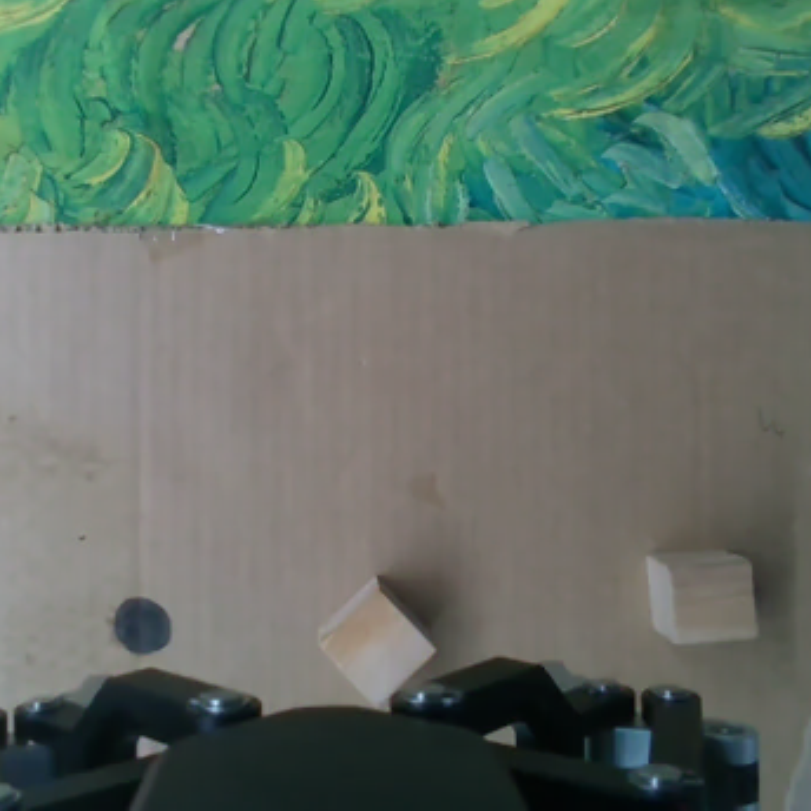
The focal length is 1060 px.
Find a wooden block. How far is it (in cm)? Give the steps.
Pixel: (701, 578)
Edges: (652, 600), (753, 592)
Size in pixels = sqrt((753 - 652)**2 + (600 - 592)**2) = 101 px
Actual size ~ 3.6 cm
Depth = focal length * actual size / size in pixels = 1060 * 3.6 / 101 = 37.8 cm
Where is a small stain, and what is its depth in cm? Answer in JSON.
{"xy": [140, 623], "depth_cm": 41.3}
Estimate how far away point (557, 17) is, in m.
0.425
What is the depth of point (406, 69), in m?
0.423
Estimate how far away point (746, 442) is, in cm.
41.8
